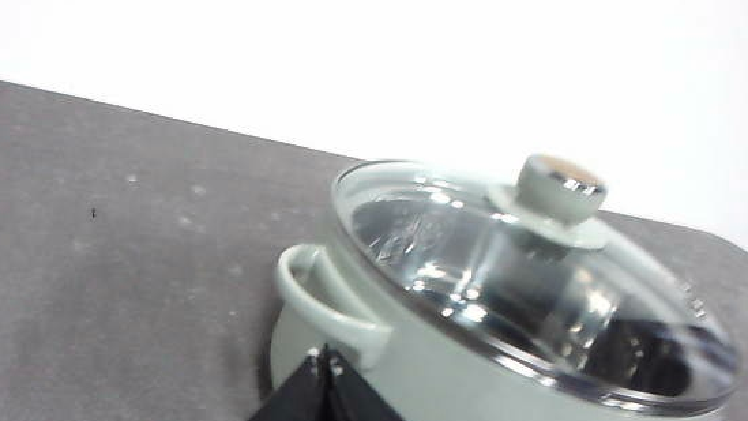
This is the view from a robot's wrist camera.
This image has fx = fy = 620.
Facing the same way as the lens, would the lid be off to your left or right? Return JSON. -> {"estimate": "right"}
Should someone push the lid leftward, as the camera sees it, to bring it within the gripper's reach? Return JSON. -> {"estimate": "yes"}
